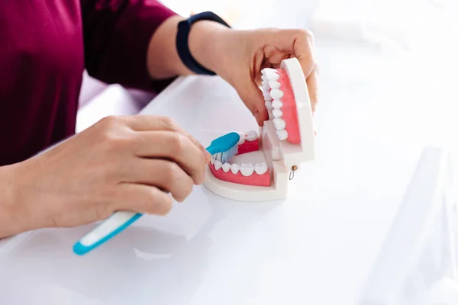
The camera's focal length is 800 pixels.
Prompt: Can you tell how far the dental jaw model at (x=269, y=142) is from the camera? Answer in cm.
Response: 69.6 cm

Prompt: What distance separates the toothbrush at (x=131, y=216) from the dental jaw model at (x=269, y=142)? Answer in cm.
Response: 14.4 cm

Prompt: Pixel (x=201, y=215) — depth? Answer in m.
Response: 0.684 m

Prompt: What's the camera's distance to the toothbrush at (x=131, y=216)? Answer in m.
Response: 0.627 m

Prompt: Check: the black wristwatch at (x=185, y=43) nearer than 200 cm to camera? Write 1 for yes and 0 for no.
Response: 1

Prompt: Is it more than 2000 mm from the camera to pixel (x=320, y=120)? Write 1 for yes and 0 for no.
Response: 0

